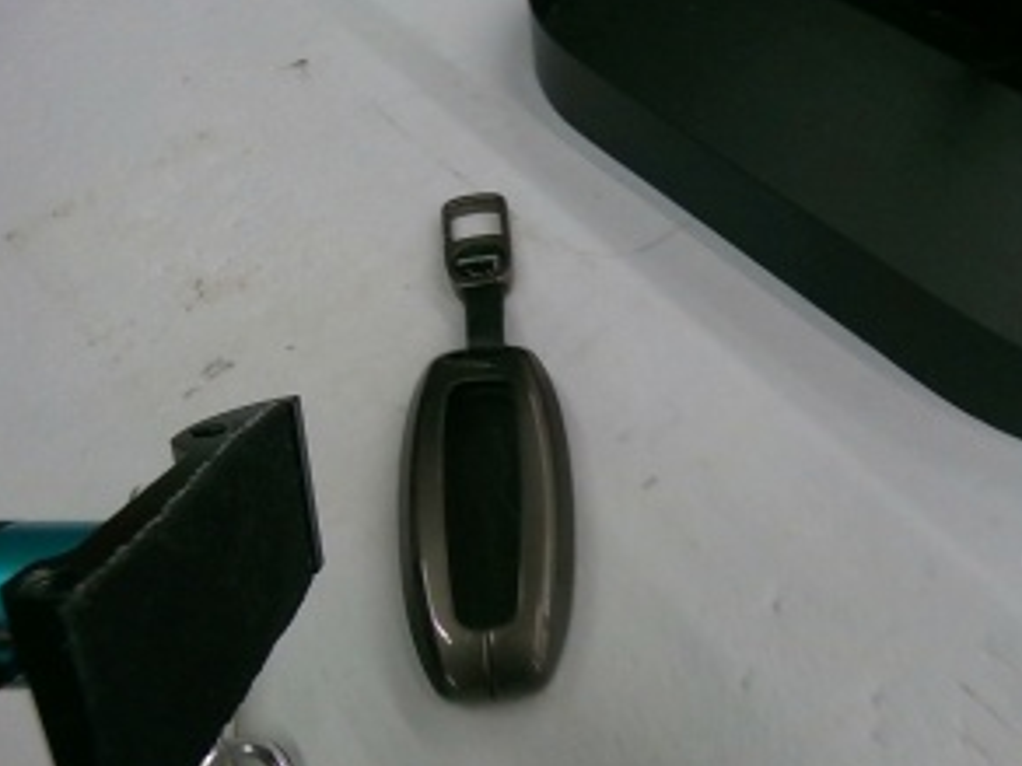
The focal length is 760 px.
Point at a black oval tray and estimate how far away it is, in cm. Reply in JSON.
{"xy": [1016, 176], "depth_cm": 25.3}
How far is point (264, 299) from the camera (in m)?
0.226
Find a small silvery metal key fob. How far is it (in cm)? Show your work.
Location: (484, 463)
Edge pixels: (407, 447), (565, 447)
Apparent span = 565 − 407 = 158 px
Physical span ≈ 3.7 cm
Distance from the camera = focal length × physical span / apparent span = 760 × 3.7 / 158 = 17.8 cm
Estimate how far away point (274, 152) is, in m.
0.265
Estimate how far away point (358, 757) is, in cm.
15.8
